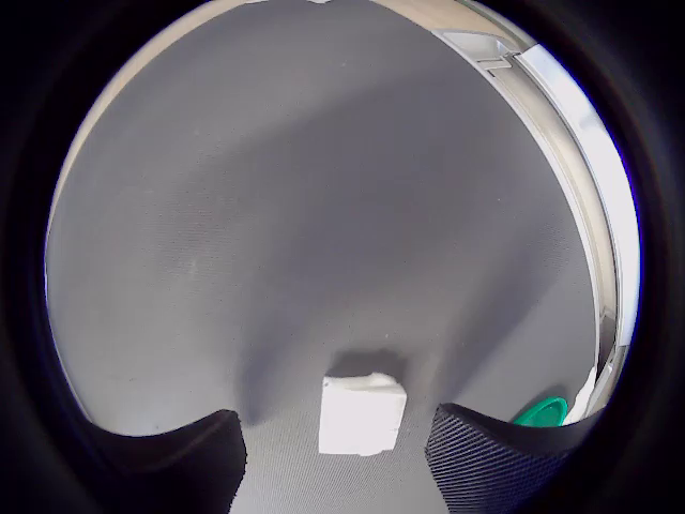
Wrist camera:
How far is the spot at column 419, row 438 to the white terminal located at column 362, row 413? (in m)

0.034 m.

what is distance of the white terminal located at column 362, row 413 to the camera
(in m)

0.076 m.

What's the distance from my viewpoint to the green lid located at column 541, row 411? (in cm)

9.2 cm.

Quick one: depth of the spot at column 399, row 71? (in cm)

9.0 cm.

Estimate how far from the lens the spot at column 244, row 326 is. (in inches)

3.3 in.

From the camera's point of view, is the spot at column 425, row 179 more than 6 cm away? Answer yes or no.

Yes.

